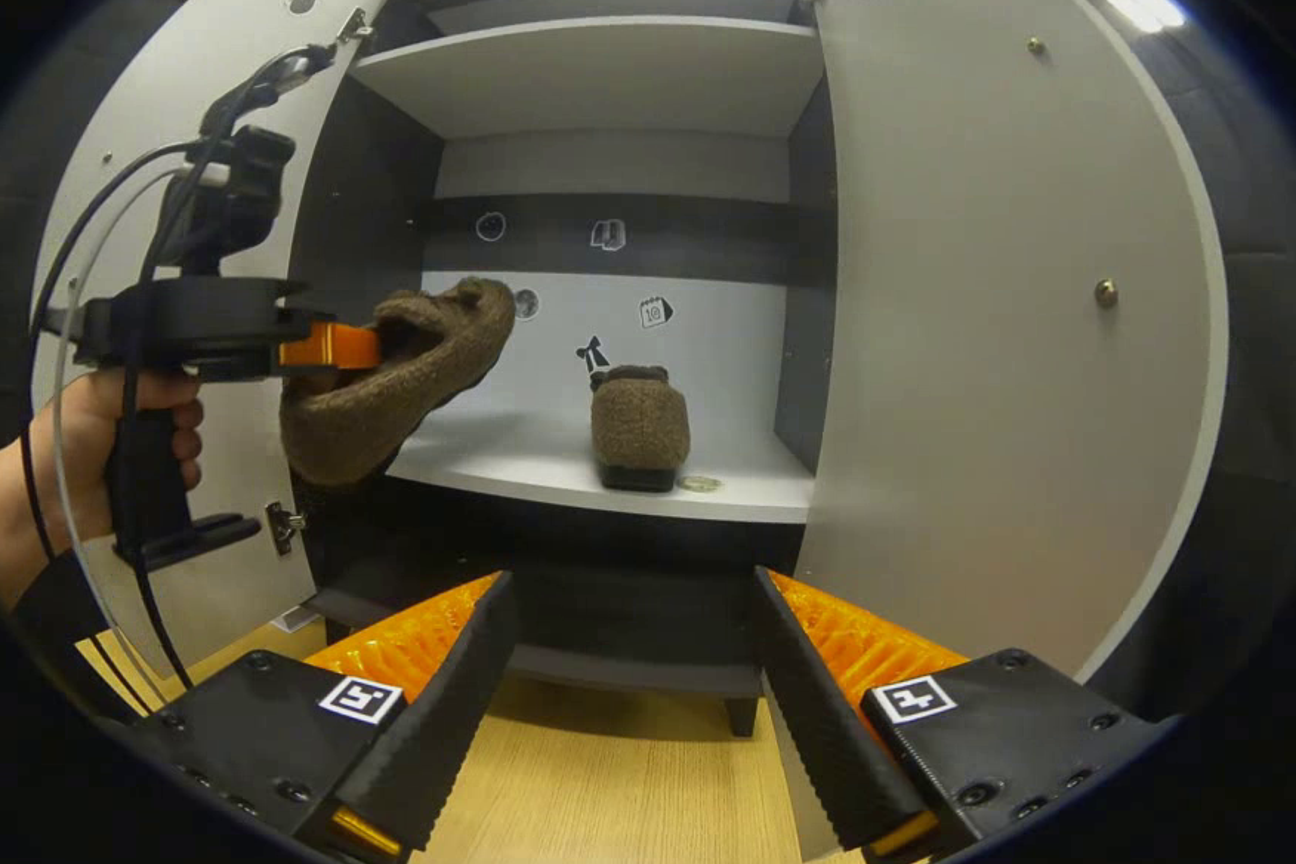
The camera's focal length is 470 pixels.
Operator: How wide does the shoe at [642, 434] measure?
A) 7.0 centimeters B) 15.3 centimeters
Robot: A)
Operator: Tell me the distance from the viewpoint to the shoe at [642, 434].
A) 33.0 centimeters B) 22.8 centimeters
Robot: A)
